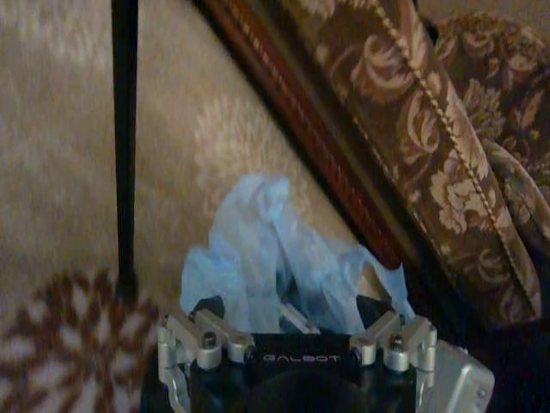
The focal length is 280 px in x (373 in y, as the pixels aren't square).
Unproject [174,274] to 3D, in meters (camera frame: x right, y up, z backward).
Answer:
(-0.202, -0.094, -0.544)

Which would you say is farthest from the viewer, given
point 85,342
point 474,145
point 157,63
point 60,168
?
point 474,145

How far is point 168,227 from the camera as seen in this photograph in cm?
56.6

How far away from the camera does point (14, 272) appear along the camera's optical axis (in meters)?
0.377

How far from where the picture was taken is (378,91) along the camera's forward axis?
0.694m

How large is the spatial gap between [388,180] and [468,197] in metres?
0.223

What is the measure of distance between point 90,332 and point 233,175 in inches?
16.37

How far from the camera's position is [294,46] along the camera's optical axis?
0.774m

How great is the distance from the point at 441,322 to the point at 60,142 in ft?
4.259

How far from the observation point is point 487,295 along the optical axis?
0.919 m

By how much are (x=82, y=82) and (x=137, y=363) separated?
40.1 cm

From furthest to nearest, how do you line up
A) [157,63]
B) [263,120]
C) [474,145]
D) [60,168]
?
[263,120] > [474,145] > [157,63] > [60,168]

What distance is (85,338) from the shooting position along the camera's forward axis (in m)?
0.410

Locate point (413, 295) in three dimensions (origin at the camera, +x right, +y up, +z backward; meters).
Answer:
(0.527, -0.250, -1.092)

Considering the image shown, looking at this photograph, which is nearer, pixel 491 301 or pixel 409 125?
pixel 409 125

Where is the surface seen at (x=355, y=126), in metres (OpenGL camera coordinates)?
(0.206, 0.170, -0.754)

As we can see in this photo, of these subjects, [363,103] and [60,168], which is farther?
[363,103]

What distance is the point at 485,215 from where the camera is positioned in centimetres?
80.3

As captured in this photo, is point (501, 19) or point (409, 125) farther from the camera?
point (501, 19)

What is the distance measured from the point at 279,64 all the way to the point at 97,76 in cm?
45.9

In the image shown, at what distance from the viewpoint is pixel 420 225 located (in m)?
0.838

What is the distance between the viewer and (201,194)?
65.6 centimetres

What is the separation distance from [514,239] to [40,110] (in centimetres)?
121.0
